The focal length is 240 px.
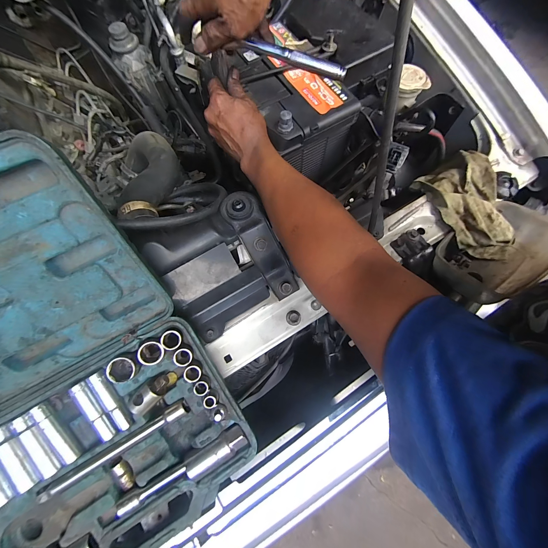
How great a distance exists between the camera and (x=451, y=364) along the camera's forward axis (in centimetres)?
13.2

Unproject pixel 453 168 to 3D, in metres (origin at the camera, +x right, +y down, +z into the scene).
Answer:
(0.272, -0.160, 0.364)

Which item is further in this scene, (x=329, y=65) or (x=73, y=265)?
(x=329, y=65)

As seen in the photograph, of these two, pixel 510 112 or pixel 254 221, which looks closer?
pixel 254 221

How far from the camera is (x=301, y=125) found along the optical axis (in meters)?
0.370

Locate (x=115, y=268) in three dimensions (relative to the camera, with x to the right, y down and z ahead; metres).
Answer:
(-0.145, -0.005, 0.220)

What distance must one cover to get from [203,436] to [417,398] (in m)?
0.220

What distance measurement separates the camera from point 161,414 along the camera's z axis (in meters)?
0.250

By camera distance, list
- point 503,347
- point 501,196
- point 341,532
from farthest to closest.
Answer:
1. point 341,532
2. point 501,196
3. point 503,347

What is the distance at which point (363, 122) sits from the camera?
15.68 inches

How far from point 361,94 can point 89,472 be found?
67.7 cm

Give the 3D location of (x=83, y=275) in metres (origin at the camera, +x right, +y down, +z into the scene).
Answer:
(-0.166, 0.002, 0.208)

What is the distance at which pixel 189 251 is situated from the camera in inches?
11.42

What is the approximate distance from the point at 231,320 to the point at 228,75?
35.8 centimetres

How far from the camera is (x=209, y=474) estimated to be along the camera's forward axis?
25.1 cm

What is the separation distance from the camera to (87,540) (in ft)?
0.756

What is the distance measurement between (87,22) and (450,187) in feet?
2.761

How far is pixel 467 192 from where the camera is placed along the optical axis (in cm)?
33.7

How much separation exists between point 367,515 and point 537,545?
52.53 inches

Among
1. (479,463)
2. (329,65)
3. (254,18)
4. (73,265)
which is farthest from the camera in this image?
(329,65)

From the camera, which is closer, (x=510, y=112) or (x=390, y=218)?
(x=390, y=218)

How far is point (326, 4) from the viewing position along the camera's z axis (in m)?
0.442

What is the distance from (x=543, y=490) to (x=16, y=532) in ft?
1.352
